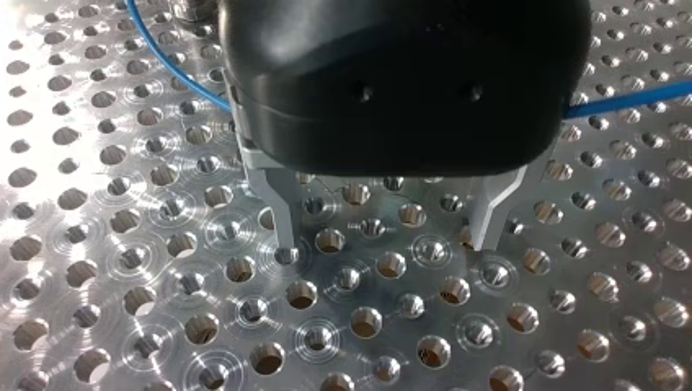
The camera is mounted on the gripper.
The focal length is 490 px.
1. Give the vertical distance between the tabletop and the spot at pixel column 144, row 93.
Approx. 0.0cm
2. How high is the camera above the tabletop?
Approx. 13.4cm
